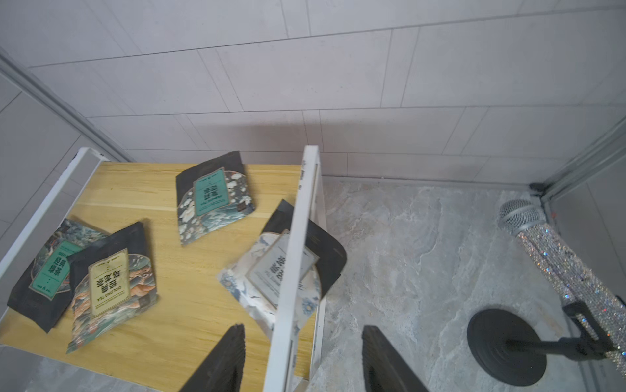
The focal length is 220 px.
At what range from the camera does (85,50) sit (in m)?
0.433

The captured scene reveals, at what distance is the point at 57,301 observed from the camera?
196mm

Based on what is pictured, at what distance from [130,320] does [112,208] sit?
131 mm

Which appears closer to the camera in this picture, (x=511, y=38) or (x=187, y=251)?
(x=187, y=251)

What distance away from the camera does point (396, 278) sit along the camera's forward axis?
0.478m

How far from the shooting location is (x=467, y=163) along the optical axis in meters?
0.531

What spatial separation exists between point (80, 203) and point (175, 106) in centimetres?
33.8

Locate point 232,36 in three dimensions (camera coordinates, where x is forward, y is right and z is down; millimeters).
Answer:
(378, -136, -247)

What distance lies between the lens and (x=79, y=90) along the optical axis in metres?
0.518

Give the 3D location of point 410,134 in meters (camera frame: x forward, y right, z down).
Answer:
(0.493, 0.207, -0.121)

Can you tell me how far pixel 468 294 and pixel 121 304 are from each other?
1.821 feet

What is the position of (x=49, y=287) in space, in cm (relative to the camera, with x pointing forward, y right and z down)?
(20.3, -26.4, 8.5)

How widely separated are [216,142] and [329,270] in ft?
1.794

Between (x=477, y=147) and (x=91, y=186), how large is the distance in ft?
2.196

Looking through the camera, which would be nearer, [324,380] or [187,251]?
[187,251]

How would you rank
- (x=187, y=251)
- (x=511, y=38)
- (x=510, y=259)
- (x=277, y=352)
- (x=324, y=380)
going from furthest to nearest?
(x=510, y=259) → (x=324, y=380) → (x=511, y=38) → (x=187, y=251) → (x=277, y=352)

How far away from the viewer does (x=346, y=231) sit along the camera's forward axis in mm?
543

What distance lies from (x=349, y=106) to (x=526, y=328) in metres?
0.491

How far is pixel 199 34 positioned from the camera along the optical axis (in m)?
0.382

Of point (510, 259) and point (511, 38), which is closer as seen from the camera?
point (511, 38)

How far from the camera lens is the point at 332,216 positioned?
22.36 inches

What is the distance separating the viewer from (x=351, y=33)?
1.153ft

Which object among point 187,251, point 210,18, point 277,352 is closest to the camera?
point 277,352
